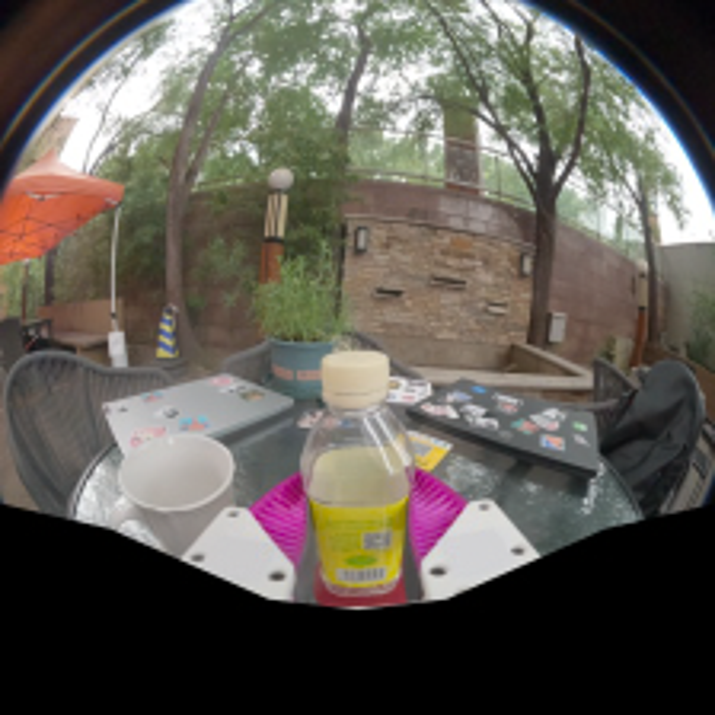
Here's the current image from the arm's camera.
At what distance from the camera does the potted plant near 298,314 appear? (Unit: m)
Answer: The potted plant near 298,314 is at a depth of 0.51 m.
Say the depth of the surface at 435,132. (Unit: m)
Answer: In camera coordinates, the surface at 435,132 has a depth of 2.72 m.
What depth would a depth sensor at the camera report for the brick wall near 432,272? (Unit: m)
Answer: Seen from the camera, the brick wall near 432,272 lies at a depth of 3.21 m.
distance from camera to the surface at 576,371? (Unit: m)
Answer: The surface at 576,371 appears at a camera distance of 2.02 m.
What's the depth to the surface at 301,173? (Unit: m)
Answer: Looking through the camera, the surface at 301,173 is about 2.35 m away.
